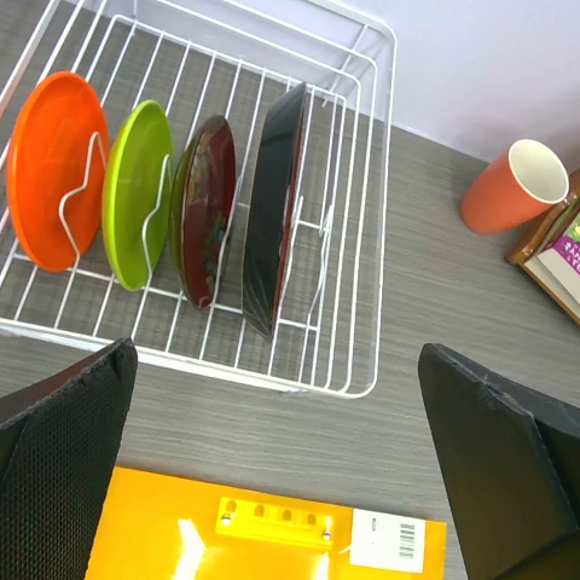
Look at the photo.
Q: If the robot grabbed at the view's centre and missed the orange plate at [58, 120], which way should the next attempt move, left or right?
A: Left.
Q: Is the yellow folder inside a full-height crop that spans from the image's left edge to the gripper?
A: Yes.
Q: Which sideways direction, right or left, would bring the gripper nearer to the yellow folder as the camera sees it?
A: Left.
